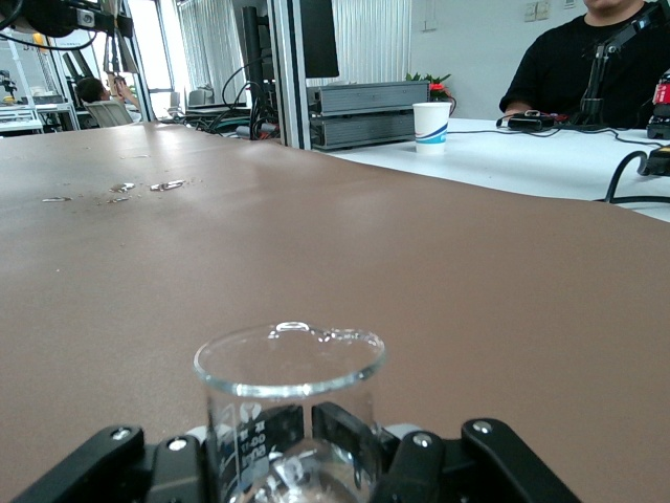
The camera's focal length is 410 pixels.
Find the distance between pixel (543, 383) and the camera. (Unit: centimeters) approx. 17.3 cm
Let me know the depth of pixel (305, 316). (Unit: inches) approx. 9.1 in
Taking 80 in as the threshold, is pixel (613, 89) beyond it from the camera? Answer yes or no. no
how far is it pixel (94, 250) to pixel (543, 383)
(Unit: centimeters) approx. 34.9 cm
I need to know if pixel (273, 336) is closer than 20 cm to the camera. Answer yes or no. yes
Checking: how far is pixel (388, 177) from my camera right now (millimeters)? approx. 534 mm
